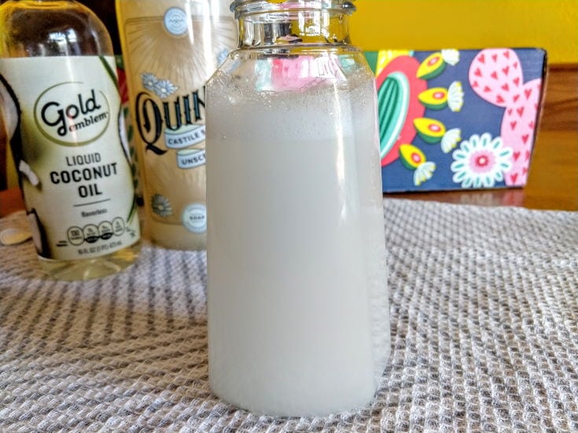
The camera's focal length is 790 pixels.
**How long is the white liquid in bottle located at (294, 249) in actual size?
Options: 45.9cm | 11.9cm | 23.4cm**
11.9cm

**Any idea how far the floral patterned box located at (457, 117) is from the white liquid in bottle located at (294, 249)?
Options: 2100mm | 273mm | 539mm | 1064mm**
273mm

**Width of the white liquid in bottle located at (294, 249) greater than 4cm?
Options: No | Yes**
Yes

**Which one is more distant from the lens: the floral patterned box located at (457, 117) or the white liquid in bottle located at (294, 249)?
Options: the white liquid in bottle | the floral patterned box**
the floral patterned box

